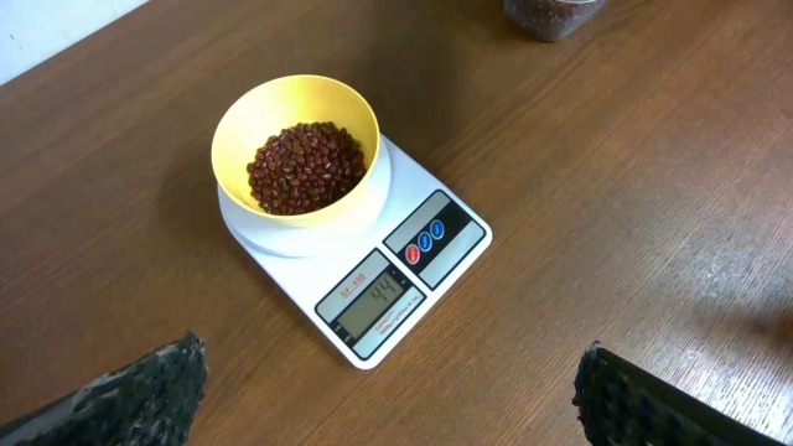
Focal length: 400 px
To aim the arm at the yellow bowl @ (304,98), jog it 7 centimeters left and 2 centimeters up.
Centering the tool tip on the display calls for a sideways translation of 1 centimeter left.
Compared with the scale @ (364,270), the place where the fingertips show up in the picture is lower.
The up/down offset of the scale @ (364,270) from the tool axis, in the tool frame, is 10 centimeters down.
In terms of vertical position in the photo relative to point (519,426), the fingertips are further up.
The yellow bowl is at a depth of 32 centimeters.
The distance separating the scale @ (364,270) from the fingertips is 22 centimeters.
